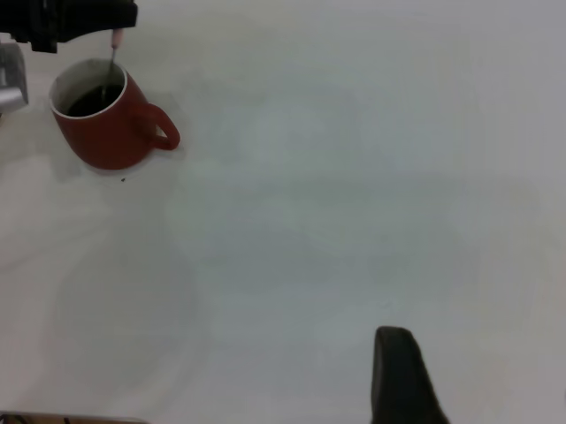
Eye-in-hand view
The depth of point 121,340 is 492mm.
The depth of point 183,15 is 706mm.
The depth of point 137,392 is 468mm.
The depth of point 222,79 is 645mm.
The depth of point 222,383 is 466mm.
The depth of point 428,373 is 459mm.
